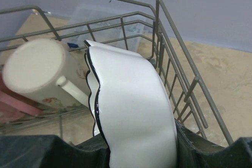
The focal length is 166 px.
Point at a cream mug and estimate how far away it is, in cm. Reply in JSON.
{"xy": [32, 70], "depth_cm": 25.5}
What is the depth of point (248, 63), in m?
0.449
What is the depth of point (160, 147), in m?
0.091
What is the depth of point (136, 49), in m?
0.421
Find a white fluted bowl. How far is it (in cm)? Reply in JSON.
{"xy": [133, 103], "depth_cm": 8.9}
